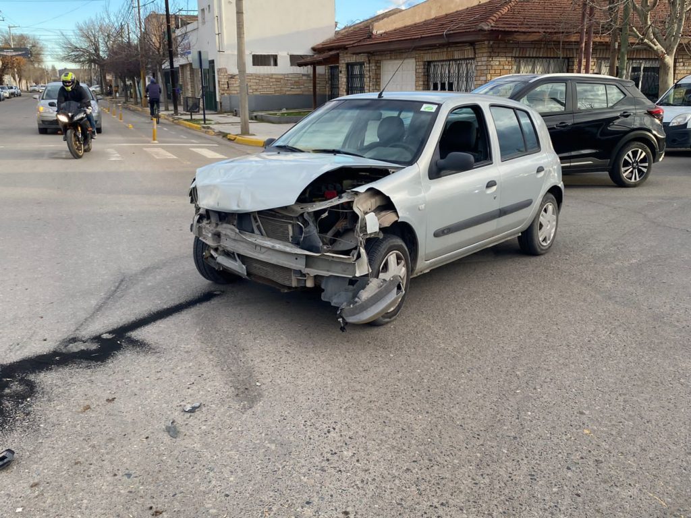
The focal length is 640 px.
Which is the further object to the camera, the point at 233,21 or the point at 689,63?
the point at 233,21

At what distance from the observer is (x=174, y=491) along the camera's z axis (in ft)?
9.51

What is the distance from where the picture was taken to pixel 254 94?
36.0 meters

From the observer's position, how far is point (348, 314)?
433 cm

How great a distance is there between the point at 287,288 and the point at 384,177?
1.11 m

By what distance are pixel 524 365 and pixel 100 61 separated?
64.9 metres

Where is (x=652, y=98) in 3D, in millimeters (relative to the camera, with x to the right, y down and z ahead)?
(10942, -5729, 22750)

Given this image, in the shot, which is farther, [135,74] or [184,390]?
[135,74]

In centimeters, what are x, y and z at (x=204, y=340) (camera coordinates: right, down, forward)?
(-100, 58, 454)

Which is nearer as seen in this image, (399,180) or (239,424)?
(239,424)

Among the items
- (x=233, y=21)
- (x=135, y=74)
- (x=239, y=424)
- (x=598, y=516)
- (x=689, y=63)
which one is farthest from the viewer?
(x=135, y=74)

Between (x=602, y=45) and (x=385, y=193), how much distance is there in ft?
64.8

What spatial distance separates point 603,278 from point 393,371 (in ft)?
9.74

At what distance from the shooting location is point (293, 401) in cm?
371

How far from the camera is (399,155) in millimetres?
5133

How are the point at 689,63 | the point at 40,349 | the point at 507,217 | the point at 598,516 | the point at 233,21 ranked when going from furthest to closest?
the point at 233,21 > the point at 689,63 > the point at 507,217 > the point at 40,349 > the point at 598,516

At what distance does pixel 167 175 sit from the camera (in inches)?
487

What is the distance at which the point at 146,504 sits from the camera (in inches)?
111

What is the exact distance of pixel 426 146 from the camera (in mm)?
5086

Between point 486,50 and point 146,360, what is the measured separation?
17.1 m

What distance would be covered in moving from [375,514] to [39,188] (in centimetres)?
957

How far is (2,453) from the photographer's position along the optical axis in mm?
3125

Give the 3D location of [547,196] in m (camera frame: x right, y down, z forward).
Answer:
(2.11, -0.65, 6.68)
